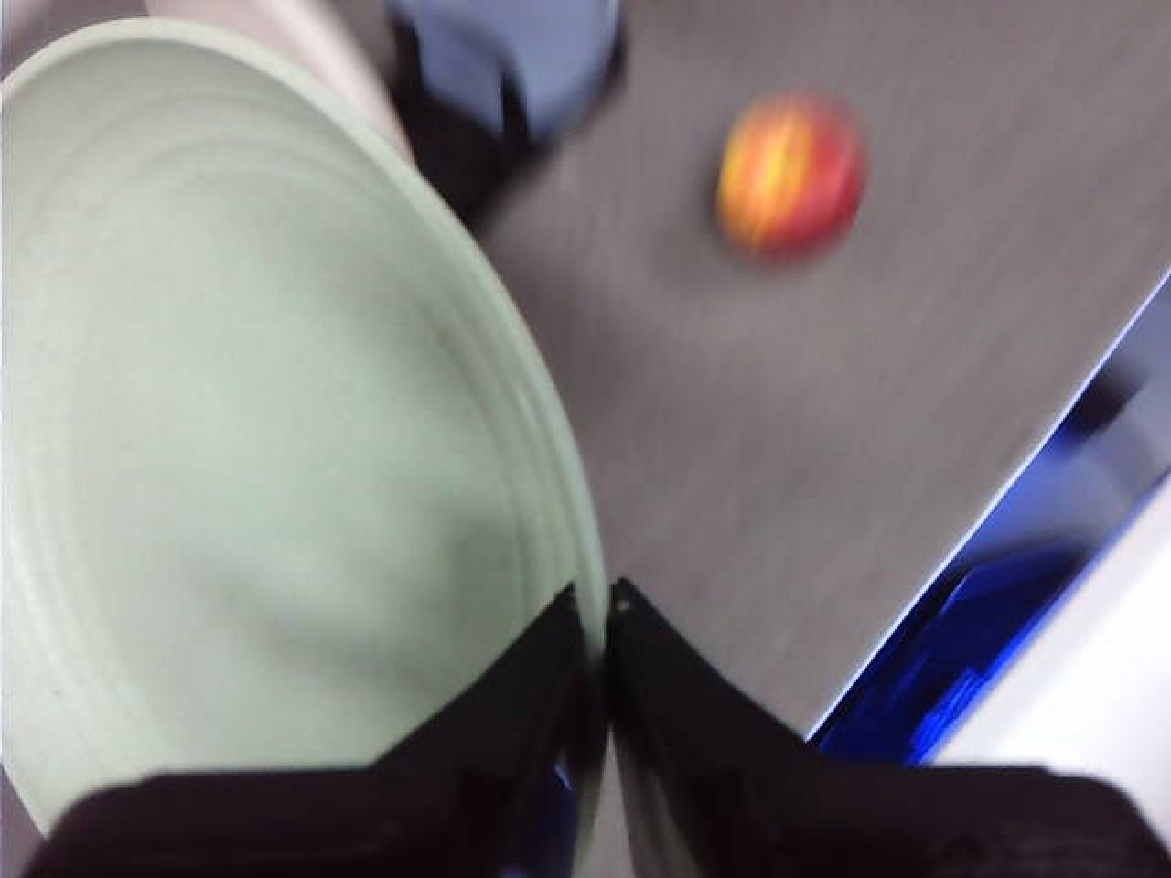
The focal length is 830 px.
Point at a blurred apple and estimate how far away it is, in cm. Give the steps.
Position in the image: (789, 178)
Opposite edges: (722, 165), (860, 193)
Size in the image = sqrt((860 - 722)^2 + (193 - 165)^2) = 141 px
Real size ≈ 7.5 cm
Depth = focal length * real size / size in the image = 830 * 7.5 / 141 = 44.1 cm
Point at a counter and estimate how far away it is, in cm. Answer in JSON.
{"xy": [734, 460], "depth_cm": 44.2}
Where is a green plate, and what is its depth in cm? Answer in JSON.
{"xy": [257, 460], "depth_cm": 17.8}
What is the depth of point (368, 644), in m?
0.177
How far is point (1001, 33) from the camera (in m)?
0.494
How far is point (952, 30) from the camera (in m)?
0.502
